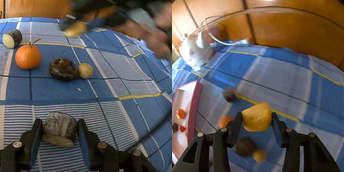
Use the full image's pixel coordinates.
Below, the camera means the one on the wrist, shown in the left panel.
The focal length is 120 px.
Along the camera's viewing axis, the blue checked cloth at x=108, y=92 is 20.0 centimetres out.
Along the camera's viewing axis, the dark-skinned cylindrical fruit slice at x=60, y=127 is 9.7 centimetres out.
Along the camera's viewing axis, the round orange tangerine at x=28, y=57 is 15.3 centimetres out.
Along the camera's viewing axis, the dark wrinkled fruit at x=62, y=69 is 16.7 centimetres out.
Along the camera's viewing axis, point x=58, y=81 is 17.5 centimetres out.
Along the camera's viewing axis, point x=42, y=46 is 22.9 centimetres out.
